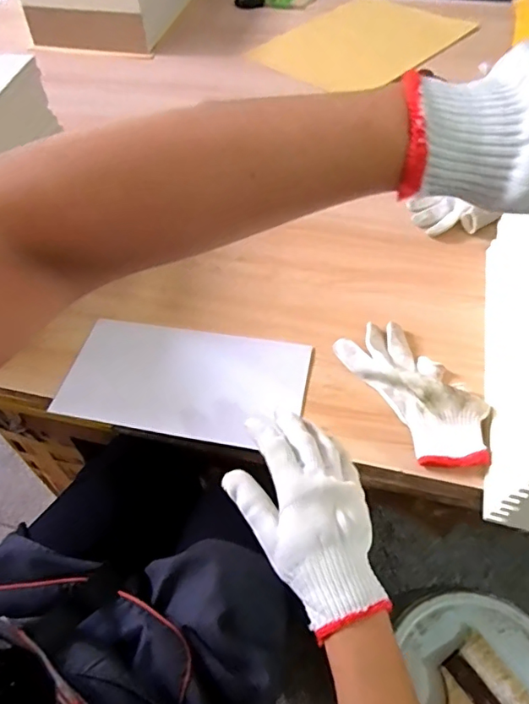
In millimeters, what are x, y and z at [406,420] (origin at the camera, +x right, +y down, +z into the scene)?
(145, 71, 531)

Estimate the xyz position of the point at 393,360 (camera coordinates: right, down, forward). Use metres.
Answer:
(0.143, 0.009, 0.575)

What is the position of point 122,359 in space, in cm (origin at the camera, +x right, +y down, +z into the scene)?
(-15.9, 0.8, 57.7)

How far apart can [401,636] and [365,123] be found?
716mm

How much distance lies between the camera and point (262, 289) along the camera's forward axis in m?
0.653

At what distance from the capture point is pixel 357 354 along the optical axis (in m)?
0.570

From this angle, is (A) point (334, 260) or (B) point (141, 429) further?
(A) point (334, 260)

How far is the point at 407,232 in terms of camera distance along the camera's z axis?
705 millimetres

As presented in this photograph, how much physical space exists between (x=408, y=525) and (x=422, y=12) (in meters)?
1.199

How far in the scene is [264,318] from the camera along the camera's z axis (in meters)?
0.635

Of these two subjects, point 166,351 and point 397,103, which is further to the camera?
point 166,351

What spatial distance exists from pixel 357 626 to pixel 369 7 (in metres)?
1.301

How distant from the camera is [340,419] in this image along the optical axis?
0.541 meters

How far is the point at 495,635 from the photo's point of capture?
27.90 inches

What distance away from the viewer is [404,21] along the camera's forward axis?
1185 millimetres

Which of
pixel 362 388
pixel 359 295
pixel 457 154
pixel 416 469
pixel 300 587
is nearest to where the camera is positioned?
pixel 457 154

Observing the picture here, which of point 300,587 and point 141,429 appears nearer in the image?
point 300,587

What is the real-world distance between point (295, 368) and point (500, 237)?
12.91 inches

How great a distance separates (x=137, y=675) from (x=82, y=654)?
0.182ft

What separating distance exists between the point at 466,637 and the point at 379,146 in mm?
705

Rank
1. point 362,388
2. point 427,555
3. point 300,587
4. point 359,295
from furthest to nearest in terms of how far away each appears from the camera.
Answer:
point 427,555 > point 359,295 > point 362,388 > point 300,587

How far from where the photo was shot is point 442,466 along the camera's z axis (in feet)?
1.632

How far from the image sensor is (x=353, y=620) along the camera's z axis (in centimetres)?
35.5
